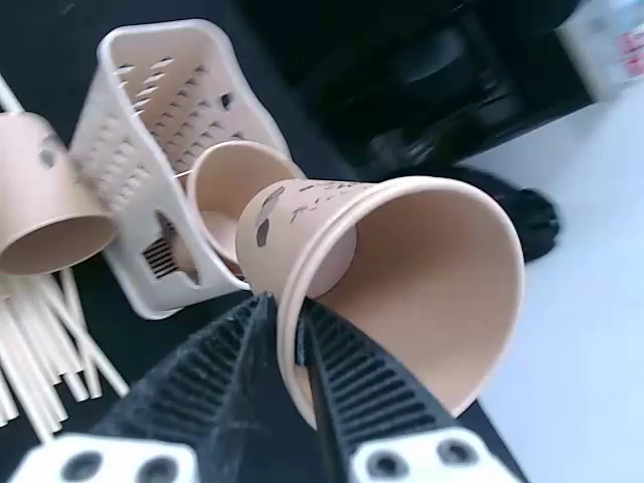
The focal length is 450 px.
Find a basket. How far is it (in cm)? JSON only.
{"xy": [171, 95], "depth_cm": 31.0}
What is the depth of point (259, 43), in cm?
45.3
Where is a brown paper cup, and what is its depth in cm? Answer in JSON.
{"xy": [70, 236], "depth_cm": 30.4}
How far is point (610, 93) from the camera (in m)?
1.147
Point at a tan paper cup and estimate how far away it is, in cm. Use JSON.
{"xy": [233, 170], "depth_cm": 27.5}
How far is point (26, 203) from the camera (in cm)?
25.2
